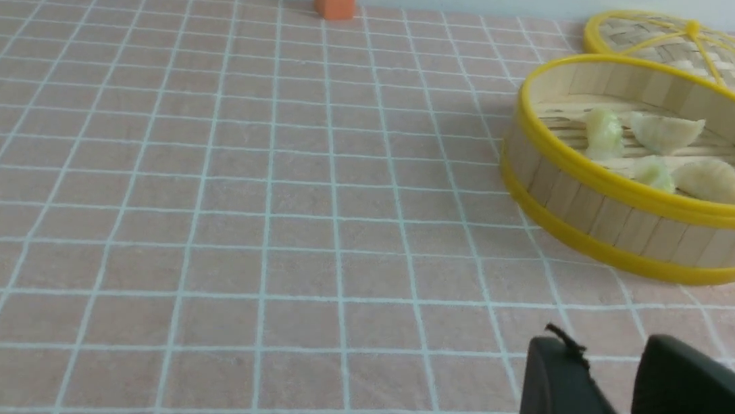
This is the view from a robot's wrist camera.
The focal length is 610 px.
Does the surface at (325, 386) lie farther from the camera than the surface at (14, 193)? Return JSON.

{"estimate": false}

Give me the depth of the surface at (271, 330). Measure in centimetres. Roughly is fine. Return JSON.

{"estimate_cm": 36}

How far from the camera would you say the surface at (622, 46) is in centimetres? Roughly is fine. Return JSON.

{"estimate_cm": 71}

